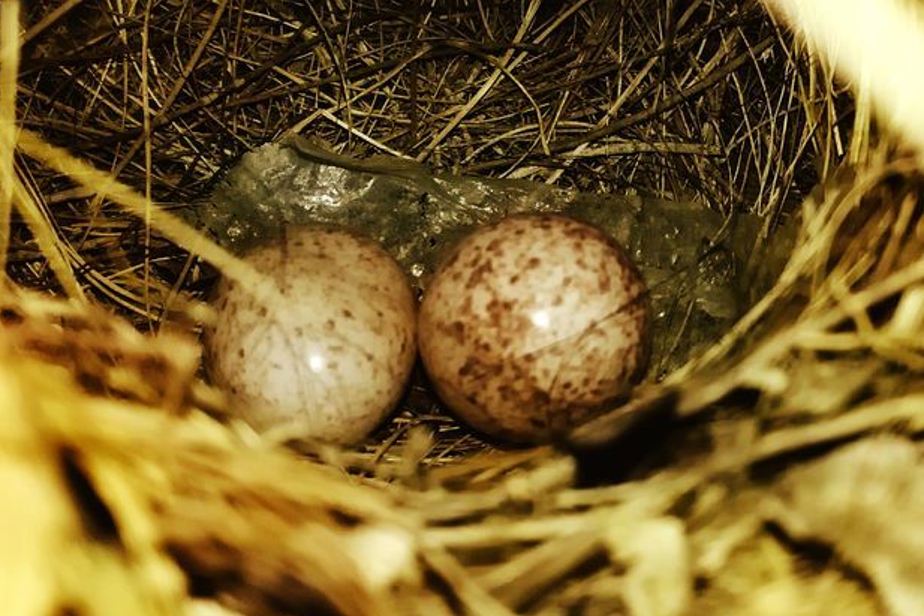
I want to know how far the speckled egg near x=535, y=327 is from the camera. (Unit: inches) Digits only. 3.3
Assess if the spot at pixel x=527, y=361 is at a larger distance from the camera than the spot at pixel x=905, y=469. yes
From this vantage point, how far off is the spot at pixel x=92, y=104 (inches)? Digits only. 3.8
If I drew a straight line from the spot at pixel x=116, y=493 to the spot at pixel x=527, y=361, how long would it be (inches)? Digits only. 1.3
